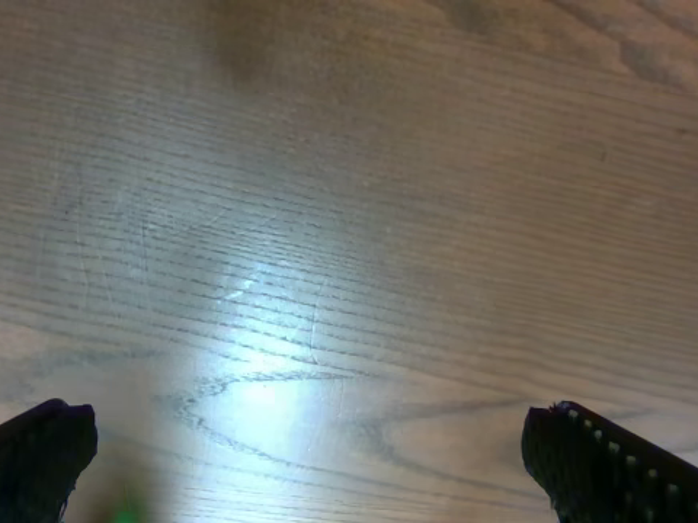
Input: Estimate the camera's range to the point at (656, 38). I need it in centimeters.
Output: Looks like 21.7cm.
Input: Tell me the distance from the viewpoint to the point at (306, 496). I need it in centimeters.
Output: The camera is 30.3cm from the point at (306, 496).
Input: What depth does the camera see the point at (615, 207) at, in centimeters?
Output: Approximately 24.8cm.
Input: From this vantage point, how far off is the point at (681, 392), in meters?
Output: The camera is 0.312m from the point at (681, 392).
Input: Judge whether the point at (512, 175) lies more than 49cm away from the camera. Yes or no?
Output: no
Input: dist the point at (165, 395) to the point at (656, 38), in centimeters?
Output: About 29.6cm.
